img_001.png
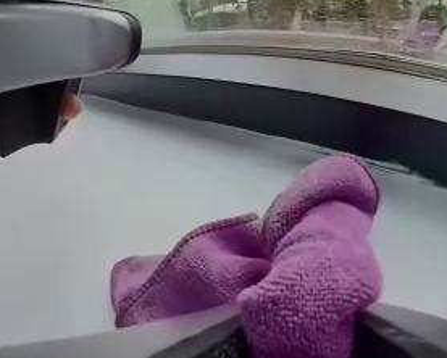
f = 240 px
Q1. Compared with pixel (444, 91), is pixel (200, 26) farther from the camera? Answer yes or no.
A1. yes

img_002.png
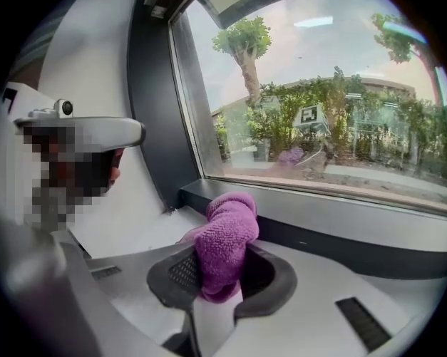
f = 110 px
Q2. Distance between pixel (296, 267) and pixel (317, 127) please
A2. 18.1cm

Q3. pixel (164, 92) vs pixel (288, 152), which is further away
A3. pixel (164, 92)

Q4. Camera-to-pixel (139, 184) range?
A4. 22.9cm

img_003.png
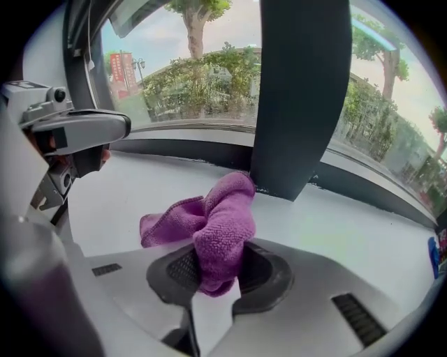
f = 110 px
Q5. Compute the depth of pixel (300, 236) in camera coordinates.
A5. 10.9cm

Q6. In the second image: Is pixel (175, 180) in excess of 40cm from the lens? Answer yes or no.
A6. no

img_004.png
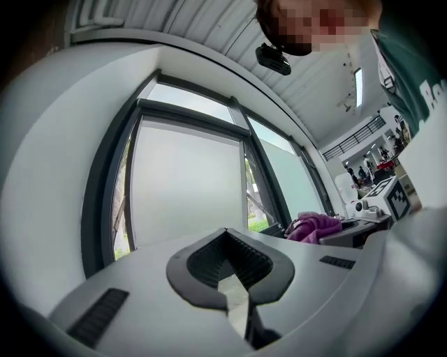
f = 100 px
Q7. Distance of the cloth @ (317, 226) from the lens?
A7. 13.7cm

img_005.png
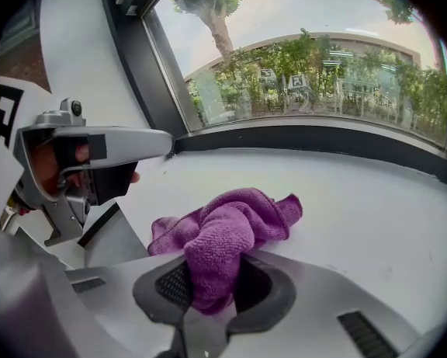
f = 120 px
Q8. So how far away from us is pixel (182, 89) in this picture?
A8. 38.5cm

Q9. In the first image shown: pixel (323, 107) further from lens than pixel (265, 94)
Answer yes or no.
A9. no

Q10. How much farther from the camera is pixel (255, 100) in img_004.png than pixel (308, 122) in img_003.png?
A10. 115.2cm

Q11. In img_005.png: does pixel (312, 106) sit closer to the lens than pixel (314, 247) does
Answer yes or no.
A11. no

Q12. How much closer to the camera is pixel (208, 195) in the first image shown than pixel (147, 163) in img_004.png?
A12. 30.8cm

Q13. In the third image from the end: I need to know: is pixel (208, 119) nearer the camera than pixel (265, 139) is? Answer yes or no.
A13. no

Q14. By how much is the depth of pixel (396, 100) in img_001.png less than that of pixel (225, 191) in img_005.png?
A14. 7.1cm

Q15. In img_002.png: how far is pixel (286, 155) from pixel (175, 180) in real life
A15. 24.3cm

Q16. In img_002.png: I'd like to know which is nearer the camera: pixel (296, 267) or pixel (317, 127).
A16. pixel (296, 267)

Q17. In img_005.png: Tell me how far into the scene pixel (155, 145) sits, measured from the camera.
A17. 9.5cm

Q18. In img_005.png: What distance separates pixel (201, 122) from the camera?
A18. 43.8cm

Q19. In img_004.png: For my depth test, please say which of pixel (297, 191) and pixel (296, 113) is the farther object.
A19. pixel (296, 113)

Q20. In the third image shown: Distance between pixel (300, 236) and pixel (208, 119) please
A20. 29.9cm

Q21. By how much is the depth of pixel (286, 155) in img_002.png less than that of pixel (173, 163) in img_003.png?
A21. 7.2cm

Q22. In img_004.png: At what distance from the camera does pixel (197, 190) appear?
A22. 63.5cm

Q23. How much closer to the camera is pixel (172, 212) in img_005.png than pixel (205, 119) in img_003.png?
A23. 5.4cm

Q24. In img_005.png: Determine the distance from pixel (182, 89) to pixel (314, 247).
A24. 57.1cm

